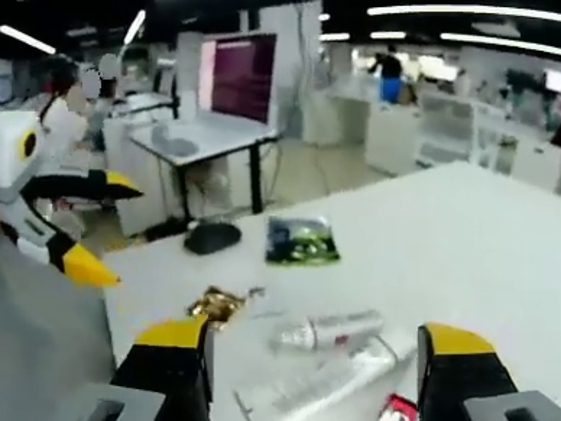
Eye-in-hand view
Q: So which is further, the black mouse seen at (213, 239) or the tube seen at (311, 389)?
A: black mouse
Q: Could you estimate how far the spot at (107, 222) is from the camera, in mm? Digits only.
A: 1995
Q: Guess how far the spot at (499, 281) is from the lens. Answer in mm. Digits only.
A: 399
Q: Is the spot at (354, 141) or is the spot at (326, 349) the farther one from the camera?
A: spot at (354, 141)
